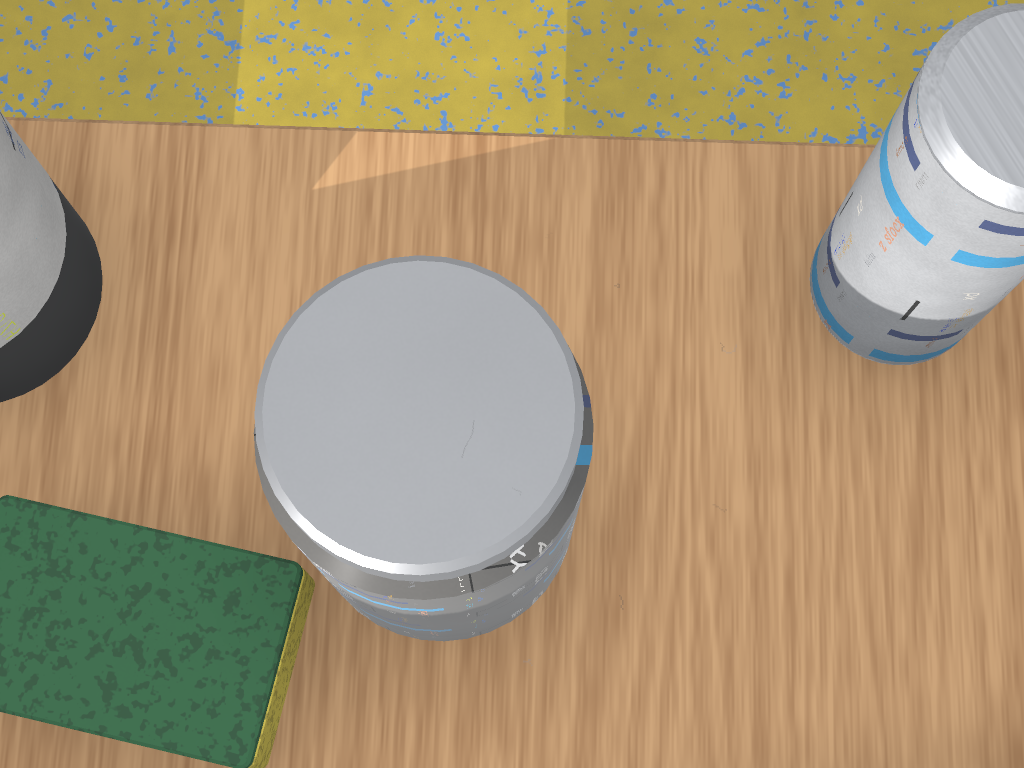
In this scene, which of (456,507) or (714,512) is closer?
(456,507)

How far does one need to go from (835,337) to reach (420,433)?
183 mm

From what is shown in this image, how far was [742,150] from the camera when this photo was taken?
47.7cm

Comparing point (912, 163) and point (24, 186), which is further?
point (24, 186)

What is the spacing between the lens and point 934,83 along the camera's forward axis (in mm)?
338

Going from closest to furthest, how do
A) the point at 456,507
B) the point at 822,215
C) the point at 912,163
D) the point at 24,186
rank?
the point at 456,507 → the point at 912,163 → the point at 24,186 → the point at 822,215

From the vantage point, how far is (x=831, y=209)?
0.472 m

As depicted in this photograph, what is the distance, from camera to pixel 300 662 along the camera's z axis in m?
0.434

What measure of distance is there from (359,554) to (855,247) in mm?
174

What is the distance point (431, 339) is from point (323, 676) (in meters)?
0.150

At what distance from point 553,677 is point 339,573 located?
0.404ft

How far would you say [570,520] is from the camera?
0.347 meters

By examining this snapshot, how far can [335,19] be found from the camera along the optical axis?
1218 millimetres

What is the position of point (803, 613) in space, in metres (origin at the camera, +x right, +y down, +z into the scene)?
(0.087, 0.068, 0.438)

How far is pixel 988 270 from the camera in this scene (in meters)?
0.369

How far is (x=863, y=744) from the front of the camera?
429 mm

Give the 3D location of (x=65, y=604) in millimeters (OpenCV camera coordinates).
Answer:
(-123, 61, 405)
